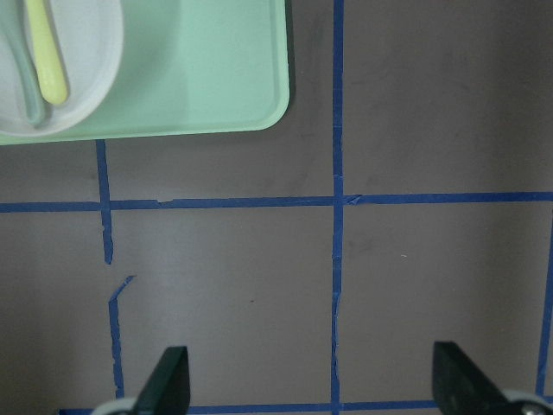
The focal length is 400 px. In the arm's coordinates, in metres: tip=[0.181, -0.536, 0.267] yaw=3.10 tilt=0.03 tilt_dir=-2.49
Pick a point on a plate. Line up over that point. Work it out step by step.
Plate: at (89, 26)
Going straight down, the gripper lands at: (286, 241)
Offset right in the image ≈ -0.187 m
Offset up in the image ≈ 0.217 m
Image right, in the arm's axes = (cos(yaw), sin(yaw)) = (cos(3.10), sin(3.10)) = (-0.999, 0.042)
Image up, in the arm's axes = (-sin(yaw), cos(yaw)) = (-0.042, -0.999)
Move = offset right * image right + offset up * image up = -0.187 * (-0.999, 0.042) + 0.217 * (-0.042, -0.999) = (0.178, -0.225) m
New position = tip + move = (0.181, -0.536) + (0.178, -0.225) = (0.359, -0.761) m
Length of the move = sqrt(0.178^2 + (-0.225)^2) = 0.287 m
Lined up before the move (within 0.02 m)? 0.287 >= 0.02, so no
